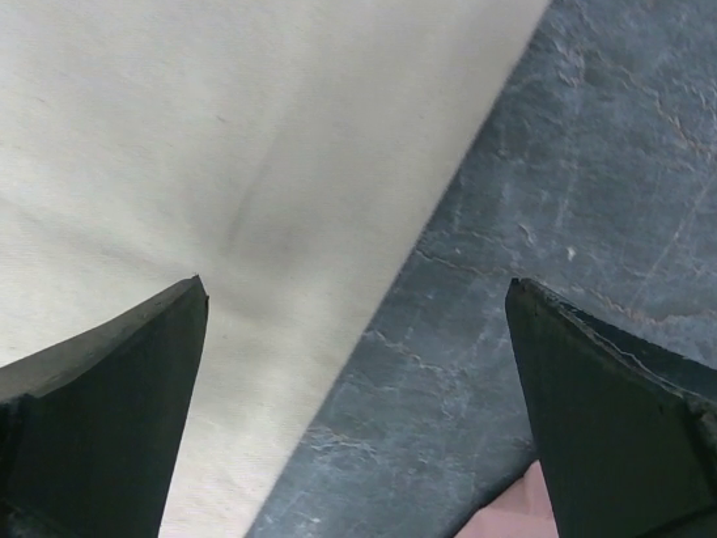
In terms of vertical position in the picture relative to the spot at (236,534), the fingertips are further up.
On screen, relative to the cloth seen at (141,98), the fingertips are lower.
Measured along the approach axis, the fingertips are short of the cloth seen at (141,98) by 38 millimeters.
